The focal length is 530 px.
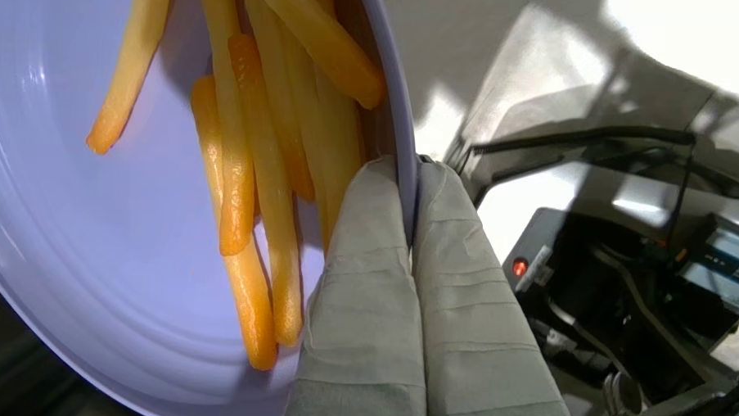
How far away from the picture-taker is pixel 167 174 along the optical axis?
189 millimetres

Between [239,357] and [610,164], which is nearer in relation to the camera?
[239,357]

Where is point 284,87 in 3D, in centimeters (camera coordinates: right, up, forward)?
(-2.1, 3.0, 13.1)

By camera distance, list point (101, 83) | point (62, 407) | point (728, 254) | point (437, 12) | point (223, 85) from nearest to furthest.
point (223, 85) → point (101, 83) → point (437, 12) → point (62, 407) → point (728, 254)

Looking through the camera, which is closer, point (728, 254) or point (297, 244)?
point (297, 244)

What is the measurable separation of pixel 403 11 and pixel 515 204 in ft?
2.302

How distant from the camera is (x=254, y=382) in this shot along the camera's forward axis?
173mm

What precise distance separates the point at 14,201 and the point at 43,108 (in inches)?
1.47

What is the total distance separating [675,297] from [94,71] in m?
1.005

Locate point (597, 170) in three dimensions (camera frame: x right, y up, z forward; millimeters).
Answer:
(374, 61, 869)

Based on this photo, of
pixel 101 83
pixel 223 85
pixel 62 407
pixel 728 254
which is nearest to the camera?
pixel 223 85

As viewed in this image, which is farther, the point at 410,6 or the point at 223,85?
the point at 410,6

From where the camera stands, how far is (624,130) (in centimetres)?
92.5

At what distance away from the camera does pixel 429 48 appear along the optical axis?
28.9cm

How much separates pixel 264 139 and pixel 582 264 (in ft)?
3.015

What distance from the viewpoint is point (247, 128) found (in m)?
0.142

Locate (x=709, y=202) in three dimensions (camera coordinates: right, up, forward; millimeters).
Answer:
(527, 8, 822)

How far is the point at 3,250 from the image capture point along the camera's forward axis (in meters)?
0.196

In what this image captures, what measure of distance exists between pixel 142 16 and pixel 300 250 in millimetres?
90

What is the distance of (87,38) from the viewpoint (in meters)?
0.183

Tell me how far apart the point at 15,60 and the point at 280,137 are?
122 millimetres

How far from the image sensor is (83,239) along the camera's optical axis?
20.0 cm

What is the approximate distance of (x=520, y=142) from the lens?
950mm
